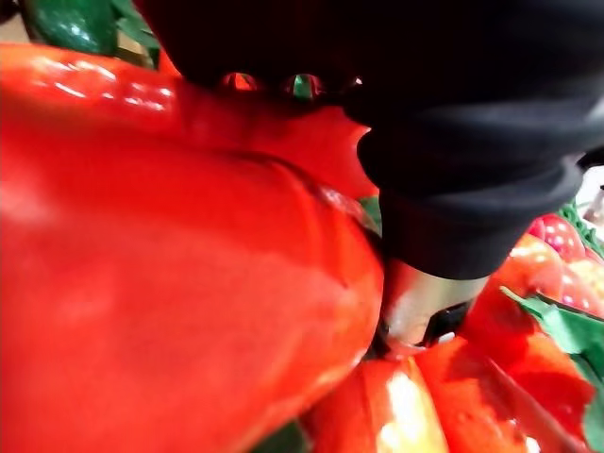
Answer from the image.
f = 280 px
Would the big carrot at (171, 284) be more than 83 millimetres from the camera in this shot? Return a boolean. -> False
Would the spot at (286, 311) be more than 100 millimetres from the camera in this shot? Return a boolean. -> False
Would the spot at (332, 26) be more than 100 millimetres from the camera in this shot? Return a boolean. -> False
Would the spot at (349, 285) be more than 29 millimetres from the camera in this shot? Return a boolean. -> True
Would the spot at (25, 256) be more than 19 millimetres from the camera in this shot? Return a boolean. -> True
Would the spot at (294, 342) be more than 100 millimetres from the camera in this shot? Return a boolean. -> False
